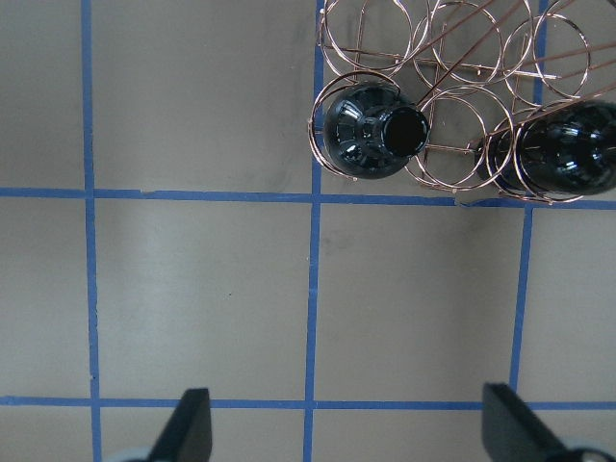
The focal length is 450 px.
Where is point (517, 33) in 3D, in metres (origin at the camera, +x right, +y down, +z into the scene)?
(0.221, -0.211, 0.475)

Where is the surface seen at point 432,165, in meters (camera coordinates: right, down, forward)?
(0.135, -0.073, 0.492)

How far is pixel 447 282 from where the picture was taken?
1.664 ft

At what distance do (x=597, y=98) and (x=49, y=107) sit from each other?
0.592 meters

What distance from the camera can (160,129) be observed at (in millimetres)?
478

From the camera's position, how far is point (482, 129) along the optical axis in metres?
0.488

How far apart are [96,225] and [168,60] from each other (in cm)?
19.4

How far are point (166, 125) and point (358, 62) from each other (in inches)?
8.45

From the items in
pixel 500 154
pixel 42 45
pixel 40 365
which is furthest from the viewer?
pixel 40 365

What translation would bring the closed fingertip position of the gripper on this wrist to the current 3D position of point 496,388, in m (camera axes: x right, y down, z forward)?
(0.046, -0.009, -0.022)

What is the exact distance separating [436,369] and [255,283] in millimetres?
232

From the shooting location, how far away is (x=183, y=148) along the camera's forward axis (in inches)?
18.93

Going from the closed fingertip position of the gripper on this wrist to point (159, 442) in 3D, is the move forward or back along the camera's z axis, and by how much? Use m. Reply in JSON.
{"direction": "back", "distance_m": 0.048}

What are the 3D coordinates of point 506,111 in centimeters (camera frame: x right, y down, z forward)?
(19.5, -11.9, 44.4)

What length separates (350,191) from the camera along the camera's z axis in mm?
491

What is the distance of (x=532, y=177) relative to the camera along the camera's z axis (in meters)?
0.371

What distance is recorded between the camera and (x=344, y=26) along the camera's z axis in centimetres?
47.0

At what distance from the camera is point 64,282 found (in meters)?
0.495

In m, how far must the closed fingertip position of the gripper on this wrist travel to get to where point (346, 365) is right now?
0.370

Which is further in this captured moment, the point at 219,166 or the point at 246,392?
the point at 246,392

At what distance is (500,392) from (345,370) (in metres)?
0.397

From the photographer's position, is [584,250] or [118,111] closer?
[118,111]

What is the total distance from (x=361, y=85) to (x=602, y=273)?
1.249 ft

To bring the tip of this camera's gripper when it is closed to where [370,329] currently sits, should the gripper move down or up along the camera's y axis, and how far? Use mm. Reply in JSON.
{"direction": "down", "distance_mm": 55}

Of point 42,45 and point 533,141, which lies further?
point 42,45

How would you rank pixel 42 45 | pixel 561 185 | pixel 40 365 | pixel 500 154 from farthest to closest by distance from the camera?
pixel 40 365
pixel 42 45
pixel 500 154
pixel 561 185

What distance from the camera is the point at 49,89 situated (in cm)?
46.9
